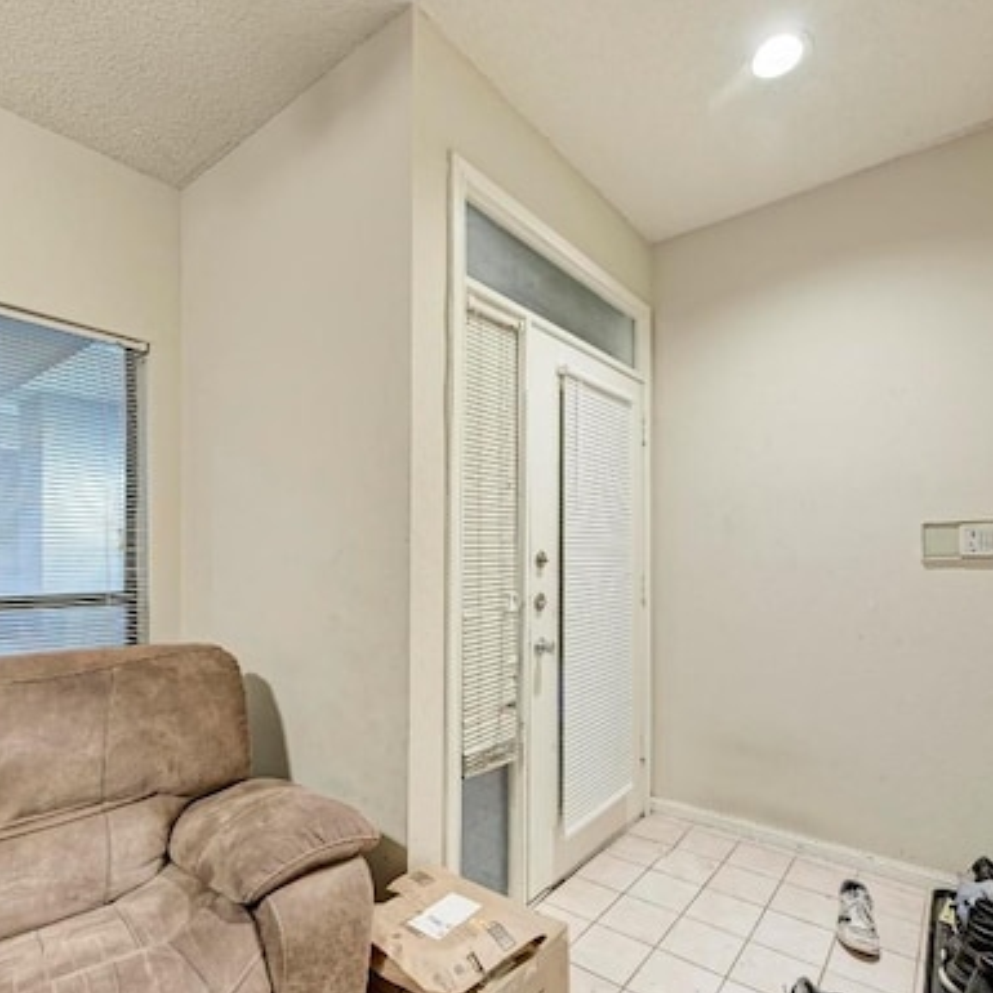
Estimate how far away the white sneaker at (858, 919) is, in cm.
195.7
